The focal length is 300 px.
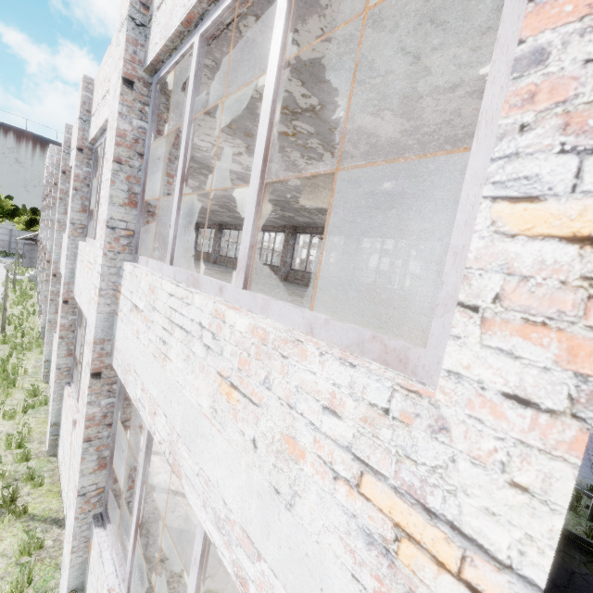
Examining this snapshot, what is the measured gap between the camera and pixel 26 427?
7918mm

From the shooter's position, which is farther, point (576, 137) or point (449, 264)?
point (449, 264)

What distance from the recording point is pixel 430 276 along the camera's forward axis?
30.6 metres

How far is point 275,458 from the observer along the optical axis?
131 centimetres

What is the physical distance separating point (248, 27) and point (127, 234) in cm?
259

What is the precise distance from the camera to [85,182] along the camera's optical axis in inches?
270

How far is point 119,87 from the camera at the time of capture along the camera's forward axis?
3404mm

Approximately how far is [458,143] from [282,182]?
193 inches

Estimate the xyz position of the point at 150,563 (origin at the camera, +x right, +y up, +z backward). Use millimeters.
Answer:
(-2073, -3796, -4211)

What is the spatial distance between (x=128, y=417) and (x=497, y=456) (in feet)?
15.0

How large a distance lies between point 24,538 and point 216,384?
22.8 ft

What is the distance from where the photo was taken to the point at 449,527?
78cm

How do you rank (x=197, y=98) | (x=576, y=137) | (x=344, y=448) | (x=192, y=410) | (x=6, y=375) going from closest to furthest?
(x=576, y=137) → (x=344, y=448) → (x=192, y=410) → (x=197, y=98) → (x=6, y=375)

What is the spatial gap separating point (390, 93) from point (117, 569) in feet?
21.0

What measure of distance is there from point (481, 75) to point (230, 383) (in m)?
3.76

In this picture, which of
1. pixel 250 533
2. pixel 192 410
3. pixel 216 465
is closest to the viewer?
pixel 250 533

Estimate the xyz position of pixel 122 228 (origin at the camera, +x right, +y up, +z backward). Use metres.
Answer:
(-2.12, 0.83, -3.62)

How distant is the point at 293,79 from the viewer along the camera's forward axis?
3584 millimetres

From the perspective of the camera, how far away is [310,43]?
2959 mm

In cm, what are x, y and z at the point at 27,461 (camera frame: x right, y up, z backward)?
(-641, -394, -707)

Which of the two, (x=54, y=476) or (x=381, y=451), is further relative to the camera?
(x=54, y=476)

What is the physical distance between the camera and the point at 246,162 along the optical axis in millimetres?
7074

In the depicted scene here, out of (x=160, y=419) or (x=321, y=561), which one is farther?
(x=160, y=419)
